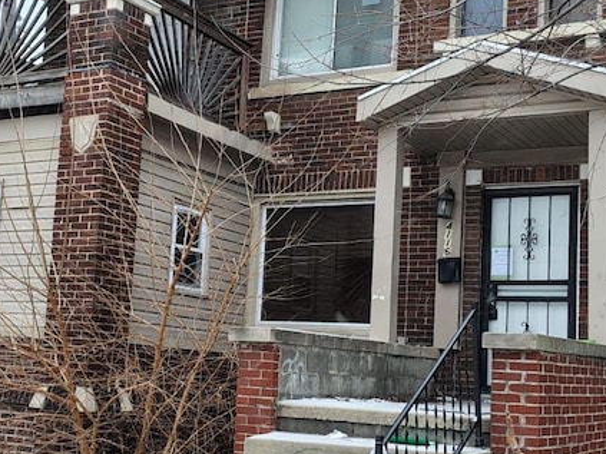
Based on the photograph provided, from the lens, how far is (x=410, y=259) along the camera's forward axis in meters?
10.7

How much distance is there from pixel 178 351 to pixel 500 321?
134 inches

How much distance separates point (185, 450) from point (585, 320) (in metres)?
4.19

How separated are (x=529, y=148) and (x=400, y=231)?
5.16ft

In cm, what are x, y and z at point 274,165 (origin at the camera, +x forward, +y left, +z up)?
(1163, 35, 72)

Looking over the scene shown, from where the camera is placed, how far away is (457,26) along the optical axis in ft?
35.5

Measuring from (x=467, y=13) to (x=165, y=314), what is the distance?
17.1ft

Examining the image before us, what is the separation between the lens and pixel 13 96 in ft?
33.2

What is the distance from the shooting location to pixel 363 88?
37.0 feet

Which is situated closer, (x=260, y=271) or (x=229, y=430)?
(x=229, y=430)

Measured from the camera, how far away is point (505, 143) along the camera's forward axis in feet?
33.5

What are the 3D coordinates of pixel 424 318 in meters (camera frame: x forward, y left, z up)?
(10.58, -1.29, -0.98)

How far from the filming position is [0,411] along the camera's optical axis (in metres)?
9.69

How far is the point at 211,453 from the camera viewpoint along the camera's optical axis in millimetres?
9927

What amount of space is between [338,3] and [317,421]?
6115 millimetres

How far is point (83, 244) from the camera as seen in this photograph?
9208 mm

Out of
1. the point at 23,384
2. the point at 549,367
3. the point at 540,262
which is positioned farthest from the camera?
the point at 540,262

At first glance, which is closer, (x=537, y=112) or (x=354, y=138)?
(x=537, y=112)

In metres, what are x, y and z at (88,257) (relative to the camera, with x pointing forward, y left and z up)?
(9.17, 2.03, -0.28)

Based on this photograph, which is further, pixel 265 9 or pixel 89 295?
pixel 265 9

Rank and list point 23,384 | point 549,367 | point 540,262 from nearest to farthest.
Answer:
1. point 549,367
2. point 23,384
3. point 540,262

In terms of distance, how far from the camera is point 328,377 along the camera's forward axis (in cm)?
810

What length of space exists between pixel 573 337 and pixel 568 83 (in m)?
2.77
